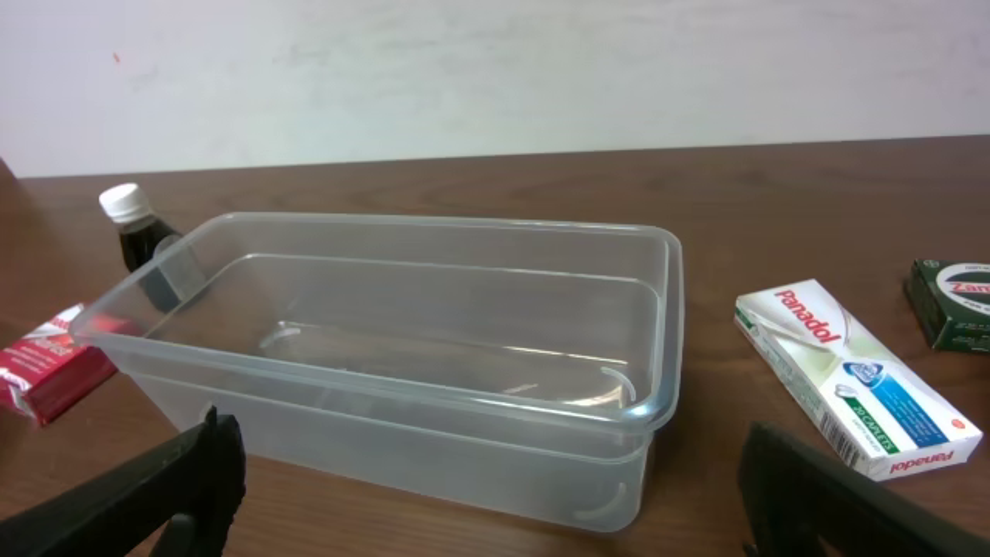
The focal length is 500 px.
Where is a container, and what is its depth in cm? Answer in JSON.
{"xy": [435, 356], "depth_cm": 34.9}
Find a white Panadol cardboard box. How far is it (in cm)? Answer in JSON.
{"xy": [899, 433], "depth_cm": 22.8}
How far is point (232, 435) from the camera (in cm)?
9.3
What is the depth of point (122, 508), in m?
0.066
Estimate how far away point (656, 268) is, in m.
0.258
